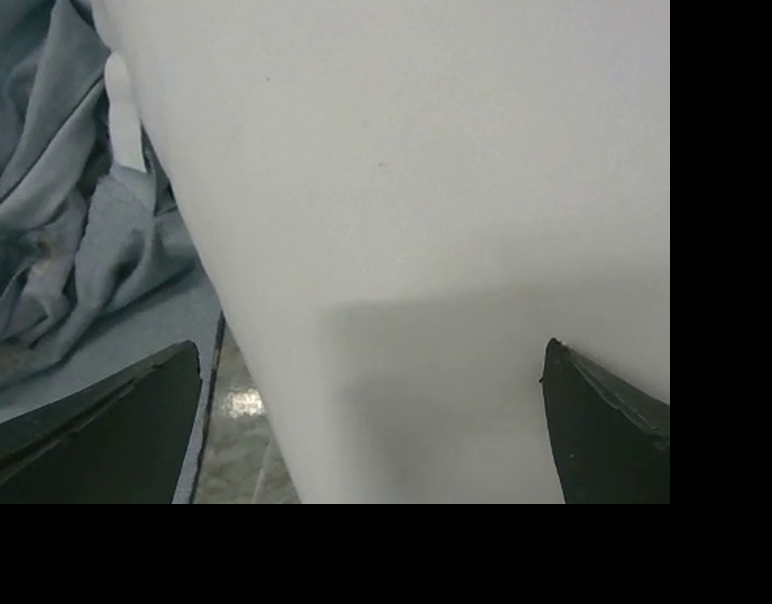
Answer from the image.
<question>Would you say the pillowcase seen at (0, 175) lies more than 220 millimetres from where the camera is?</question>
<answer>yes</answer>
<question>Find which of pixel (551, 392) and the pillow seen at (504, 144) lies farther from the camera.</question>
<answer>the pillow seen at (504, 144)</answer>
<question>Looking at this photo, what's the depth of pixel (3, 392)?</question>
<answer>~488 millimetres</answer>
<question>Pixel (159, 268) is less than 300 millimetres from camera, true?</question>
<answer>no</answer>
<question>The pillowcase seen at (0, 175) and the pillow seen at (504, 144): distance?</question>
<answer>~396 millimetres</answer>
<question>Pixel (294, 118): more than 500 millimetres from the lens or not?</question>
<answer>no</answer>
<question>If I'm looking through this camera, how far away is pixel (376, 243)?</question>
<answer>~179 millimetres</answer>
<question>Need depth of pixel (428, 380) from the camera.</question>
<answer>~165 millimetres</answer>
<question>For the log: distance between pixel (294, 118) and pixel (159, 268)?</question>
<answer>~253 millimetres</answer>
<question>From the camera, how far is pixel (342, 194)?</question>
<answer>~188 millimetres</answer>
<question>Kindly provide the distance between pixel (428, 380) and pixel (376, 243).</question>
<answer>~42 millimetres</answer>
